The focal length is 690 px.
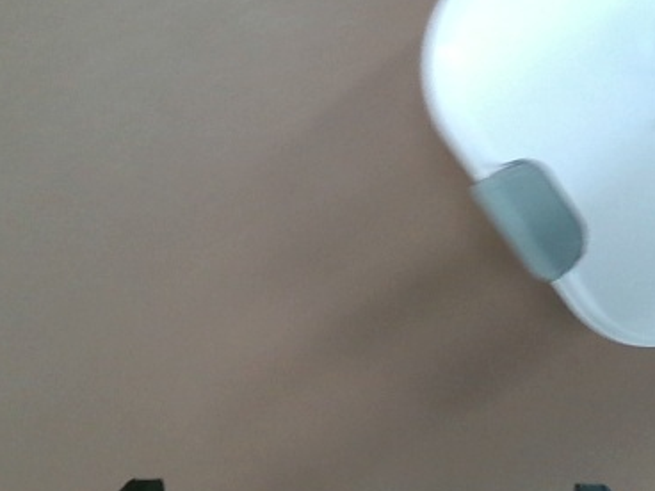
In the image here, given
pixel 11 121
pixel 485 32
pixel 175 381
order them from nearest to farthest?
pixel 485 32 < pixel 11 121 < pixel 175 381

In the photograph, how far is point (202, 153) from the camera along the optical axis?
0.473 metres

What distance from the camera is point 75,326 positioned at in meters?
0.505

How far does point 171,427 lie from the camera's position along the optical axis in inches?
20.75

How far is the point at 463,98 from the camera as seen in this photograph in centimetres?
32.6

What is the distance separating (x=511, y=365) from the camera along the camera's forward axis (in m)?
0.521

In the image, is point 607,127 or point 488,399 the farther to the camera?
point 488,399

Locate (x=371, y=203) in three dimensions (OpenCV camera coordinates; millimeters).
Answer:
(31, -29, 483)

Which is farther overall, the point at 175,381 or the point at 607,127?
the point at 175,381

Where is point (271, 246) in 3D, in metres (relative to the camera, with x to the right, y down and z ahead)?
(-0.038, 0.001, 0.490)

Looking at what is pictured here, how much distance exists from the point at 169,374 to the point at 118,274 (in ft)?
0.267

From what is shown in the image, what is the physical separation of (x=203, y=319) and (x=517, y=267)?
0.753 ft

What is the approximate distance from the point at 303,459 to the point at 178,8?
33.6 cm

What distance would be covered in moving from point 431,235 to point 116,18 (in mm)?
250

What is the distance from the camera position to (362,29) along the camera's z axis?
1.485 feet

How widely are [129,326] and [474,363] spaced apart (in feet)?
0.827

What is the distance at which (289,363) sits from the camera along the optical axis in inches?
20.25

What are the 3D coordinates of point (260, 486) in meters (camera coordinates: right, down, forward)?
(-0.050, 0.185, 0.542)

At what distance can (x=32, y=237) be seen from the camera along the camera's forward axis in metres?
0.487

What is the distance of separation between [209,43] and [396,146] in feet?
0.455

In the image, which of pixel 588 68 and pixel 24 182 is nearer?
pixel 588 68

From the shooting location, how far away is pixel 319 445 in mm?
533

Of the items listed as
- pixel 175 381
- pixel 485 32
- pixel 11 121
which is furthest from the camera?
pixel 175 381
